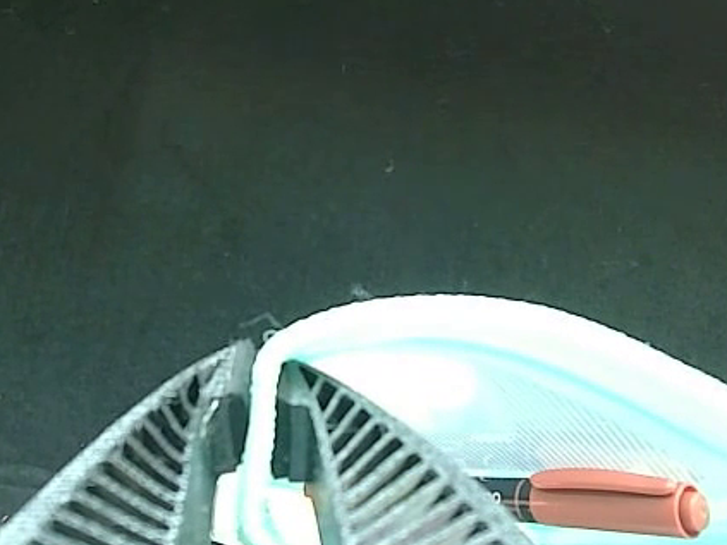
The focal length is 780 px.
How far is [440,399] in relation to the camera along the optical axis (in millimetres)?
155

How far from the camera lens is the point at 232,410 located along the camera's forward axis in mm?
120

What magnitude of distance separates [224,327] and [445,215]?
3.39 inches

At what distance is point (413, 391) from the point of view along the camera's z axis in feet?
0.499

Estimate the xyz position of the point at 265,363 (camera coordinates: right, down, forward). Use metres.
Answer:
(-0.017, 0.015, 0.132)

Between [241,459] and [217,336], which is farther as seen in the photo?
[217,336]

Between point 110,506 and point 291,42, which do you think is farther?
point 291,42

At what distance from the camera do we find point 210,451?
0.373ft

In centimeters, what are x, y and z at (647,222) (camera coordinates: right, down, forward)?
(9.5, -1.7, 26.6)

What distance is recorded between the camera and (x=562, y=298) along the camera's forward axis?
0.266 meters

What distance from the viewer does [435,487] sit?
9.7 cm

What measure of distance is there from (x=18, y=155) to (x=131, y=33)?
6.1 centimetres

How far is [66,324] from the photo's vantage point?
0.904 ft

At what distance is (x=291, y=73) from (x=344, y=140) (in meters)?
0.031

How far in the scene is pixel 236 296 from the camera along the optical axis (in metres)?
0.271

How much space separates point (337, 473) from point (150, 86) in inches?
8.49

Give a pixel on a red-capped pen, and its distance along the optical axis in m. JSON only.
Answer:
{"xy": [609, 504], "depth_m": 0.155}
